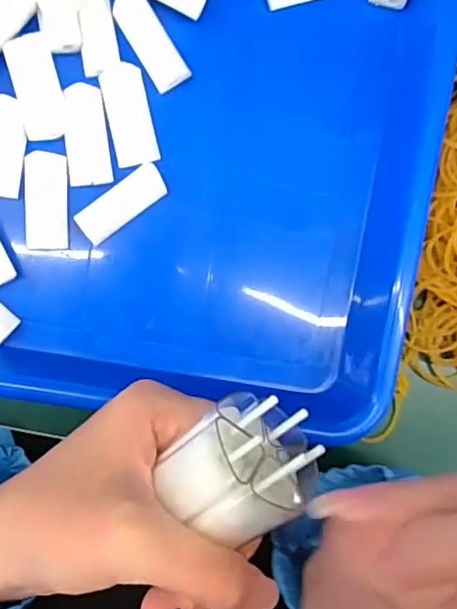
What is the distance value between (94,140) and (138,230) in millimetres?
49

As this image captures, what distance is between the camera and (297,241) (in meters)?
0.29

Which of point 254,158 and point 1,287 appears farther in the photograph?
point 254,158

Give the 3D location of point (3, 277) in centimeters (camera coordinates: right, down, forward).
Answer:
(-11.0, -1.3, 24.9)

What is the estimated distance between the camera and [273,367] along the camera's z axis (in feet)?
0.96

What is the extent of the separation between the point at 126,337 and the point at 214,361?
4.8cm

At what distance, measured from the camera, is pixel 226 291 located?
0.923 ft

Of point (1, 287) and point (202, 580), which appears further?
point (1, 287)

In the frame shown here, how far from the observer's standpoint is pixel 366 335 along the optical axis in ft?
0.94

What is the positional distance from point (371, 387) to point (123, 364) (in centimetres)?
12.4

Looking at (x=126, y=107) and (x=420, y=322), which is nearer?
(x=126, y=107)

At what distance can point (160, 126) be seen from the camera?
0.874 ft

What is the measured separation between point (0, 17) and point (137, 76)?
2.65 inches

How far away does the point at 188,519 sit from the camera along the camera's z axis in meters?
0.17

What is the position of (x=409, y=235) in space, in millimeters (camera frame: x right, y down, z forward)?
(84, -33, 278)

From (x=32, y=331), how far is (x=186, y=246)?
88 millimetres

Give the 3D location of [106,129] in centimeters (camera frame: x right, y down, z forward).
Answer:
(-6.1, -8.6, 26.0)

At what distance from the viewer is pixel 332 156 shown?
29.4 centimetres

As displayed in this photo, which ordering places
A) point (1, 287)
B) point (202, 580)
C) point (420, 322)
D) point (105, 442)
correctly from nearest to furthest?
point (202, 580) < point (105, 442) < point (1, 287) < point (420, 322)

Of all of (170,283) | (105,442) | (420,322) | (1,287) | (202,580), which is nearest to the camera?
(202,580)

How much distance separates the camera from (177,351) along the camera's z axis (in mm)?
282

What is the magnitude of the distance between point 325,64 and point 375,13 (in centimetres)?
3.5

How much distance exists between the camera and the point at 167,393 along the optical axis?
0.20 m
